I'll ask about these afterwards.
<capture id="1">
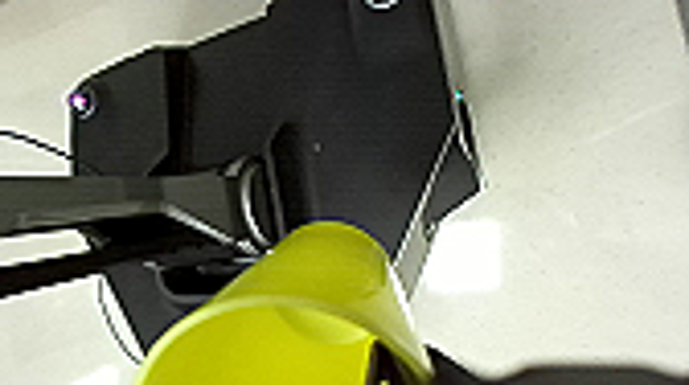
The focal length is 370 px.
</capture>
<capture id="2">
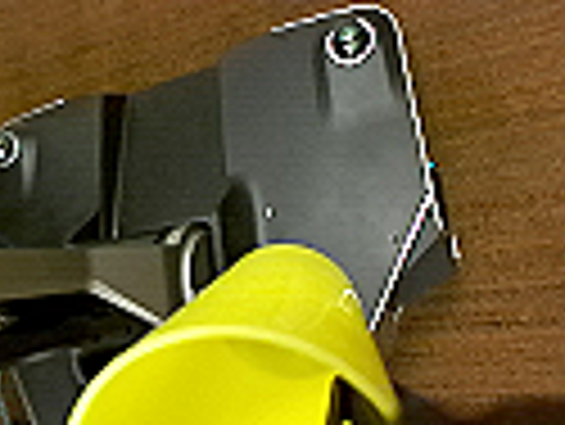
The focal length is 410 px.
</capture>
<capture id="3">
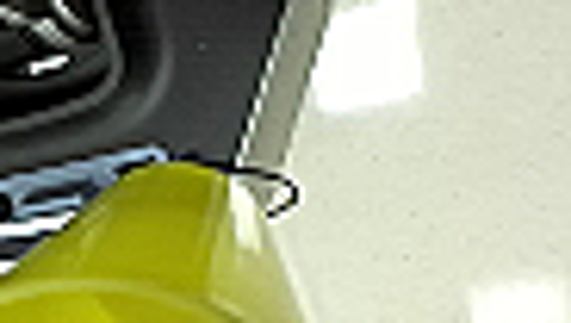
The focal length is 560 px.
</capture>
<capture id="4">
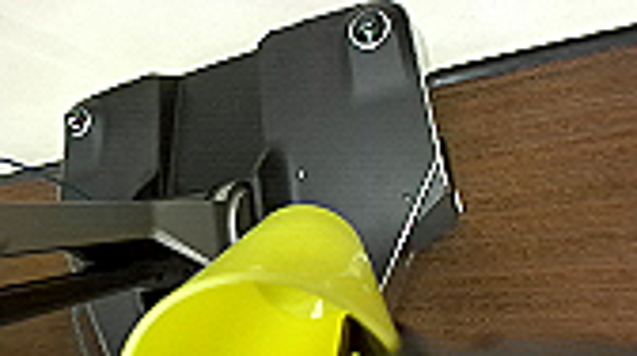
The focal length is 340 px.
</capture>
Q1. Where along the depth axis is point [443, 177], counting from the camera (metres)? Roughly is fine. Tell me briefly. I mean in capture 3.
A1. Maybe 0.77 metres.

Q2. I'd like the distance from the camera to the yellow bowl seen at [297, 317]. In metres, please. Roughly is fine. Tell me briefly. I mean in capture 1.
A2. It's roughly 0.16 metres from the lens.

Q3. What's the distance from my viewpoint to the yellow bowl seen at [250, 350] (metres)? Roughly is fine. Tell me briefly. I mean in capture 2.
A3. That's 0.15 metres.

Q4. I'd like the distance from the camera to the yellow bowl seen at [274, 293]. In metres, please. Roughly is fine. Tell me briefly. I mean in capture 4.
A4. Close to 0.16 metres.

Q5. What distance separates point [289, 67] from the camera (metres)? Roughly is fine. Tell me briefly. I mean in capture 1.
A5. Approximately 0.50 metres.

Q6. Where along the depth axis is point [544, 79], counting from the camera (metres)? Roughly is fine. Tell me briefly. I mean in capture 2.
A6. Estimated at 0.58 metres.

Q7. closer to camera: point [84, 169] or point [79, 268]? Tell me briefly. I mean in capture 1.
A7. Point [79, 268] is the nearer one.

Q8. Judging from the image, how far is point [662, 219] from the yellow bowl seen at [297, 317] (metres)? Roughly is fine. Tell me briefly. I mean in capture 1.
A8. Around 0.70 metres.

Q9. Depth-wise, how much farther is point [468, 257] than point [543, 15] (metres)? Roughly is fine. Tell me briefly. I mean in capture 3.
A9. 0.12 metres farther.

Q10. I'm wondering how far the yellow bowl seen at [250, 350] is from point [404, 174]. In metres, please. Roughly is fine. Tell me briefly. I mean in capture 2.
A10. Looks like 0.32 metres.

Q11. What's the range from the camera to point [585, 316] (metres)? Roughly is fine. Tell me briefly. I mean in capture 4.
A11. It's about 0.59 metres away.

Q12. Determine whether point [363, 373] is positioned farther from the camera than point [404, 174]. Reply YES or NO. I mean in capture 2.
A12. NO.

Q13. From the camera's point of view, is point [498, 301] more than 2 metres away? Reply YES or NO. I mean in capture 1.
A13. NO.

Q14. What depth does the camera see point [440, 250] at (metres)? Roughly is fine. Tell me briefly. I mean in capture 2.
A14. 0.46 metres.

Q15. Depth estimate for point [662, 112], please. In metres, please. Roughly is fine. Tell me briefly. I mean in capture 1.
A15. Depth: 0.60 metres.

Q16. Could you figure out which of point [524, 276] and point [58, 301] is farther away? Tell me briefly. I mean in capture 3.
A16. Point [524, 276] is the farther one.

